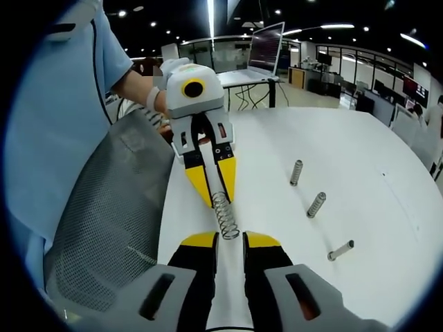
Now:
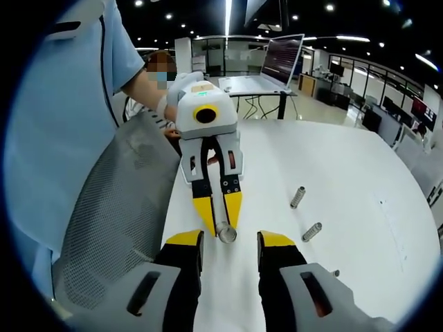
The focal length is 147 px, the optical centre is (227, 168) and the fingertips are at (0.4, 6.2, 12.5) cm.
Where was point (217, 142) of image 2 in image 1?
[206, 118]
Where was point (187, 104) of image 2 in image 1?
[175, 80]
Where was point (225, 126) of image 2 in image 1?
[213, 101]
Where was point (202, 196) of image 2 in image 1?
[194, 165]
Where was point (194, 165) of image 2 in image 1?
[185, 141]
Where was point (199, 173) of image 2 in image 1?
[190, 146]
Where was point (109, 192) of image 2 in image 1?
[104, 186]
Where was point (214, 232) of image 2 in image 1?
[211, 202]
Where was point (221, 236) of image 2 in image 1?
[219, 209]
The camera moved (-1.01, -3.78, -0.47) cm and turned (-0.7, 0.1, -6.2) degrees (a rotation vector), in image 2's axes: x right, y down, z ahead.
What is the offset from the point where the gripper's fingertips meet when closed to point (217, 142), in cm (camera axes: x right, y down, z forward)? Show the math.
Match in image 1: (206, 118)
Lens distortion: too large to triangulate
Depth by eye ~ 18.9 cm
Right of the camera = (x - centre x) * depth / focal length = (217 - 227) * 18.9 / 147 = -1.3 cm
Down from the camera = (y - centre y) * depth / focal length = (142 - 168) * 18.9 / 147 = -3.3 cm
Offset = (right, down, depth) - fingertips = (-1.3, -3.3, 18.9) - (0.4, 6.2, 12.5) = (-1.7, -9.5, 6.4) cm
Would closing now pinch that exact spot? no
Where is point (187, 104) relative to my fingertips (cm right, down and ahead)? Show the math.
Match in image 1: (175, 80)
Lens distortion: too large to triangulate
Depth by eye ~ 14.2 cm
Right of the camera ~ -4.2 cm
Down from the camera ~ -6.8 cm
Offset = (right, down, depth) - fingertips = (-4.2, -6.8, 14.2) - (0.4, 6.2, 12.5) = (-4.6, -13.0, 1.7) cm
Would closing now pinch that exact spot? no
